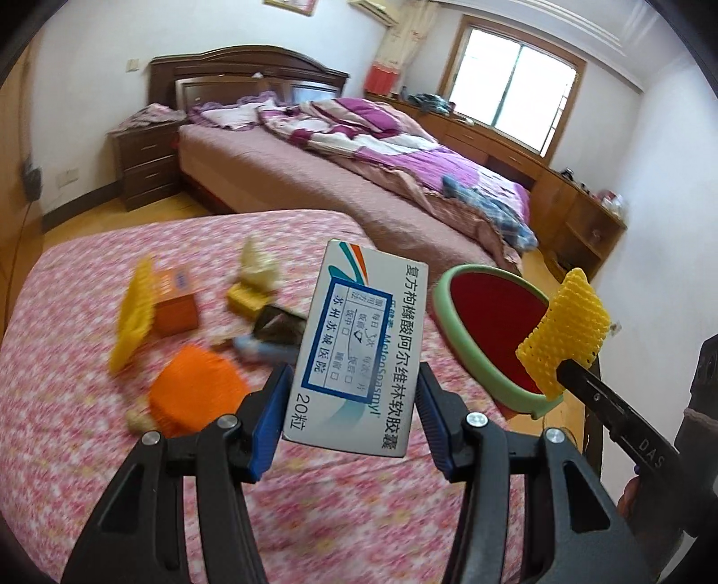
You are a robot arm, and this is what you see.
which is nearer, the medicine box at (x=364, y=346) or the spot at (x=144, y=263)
The nearer one is the medicine box at (x=364, y=346).
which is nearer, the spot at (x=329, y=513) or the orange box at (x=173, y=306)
The nearer one is the spot at (x=329, y=513).
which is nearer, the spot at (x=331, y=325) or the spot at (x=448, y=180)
The nearer one is the spot at (x=331, y=325).
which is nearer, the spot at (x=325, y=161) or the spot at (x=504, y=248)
The nearer one is the spot at (x=504, y=248).
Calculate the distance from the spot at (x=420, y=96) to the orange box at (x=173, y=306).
Straight line: 343.6 centimetres.
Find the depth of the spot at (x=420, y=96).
Maybe 253.7 centimetres.
